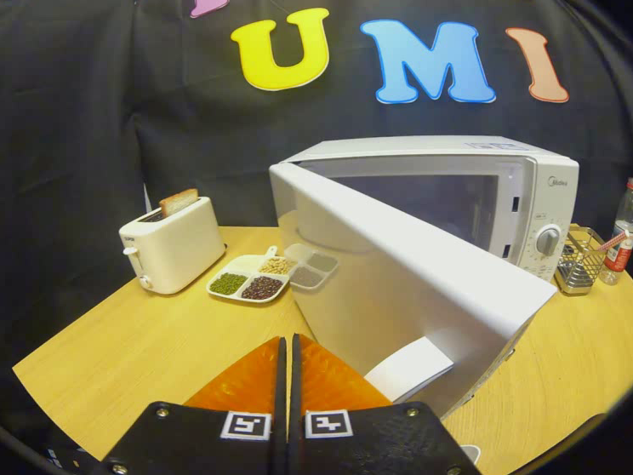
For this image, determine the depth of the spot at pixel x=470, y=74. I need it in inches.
About 21.4 inches.

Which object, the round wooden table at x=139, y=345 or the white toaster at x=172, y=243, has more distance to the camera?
The white toaster.

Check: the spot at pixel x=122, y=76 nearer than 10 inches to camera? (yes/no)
No.

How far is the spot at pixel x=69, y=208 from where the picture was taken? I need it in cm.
About 57.3 centimeters.

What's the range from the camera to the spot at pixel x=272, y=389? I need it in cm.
About 9.3 centimeters.

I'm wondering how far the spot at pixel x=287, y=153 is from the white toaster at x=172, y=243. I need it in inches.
About 17.7 inches.

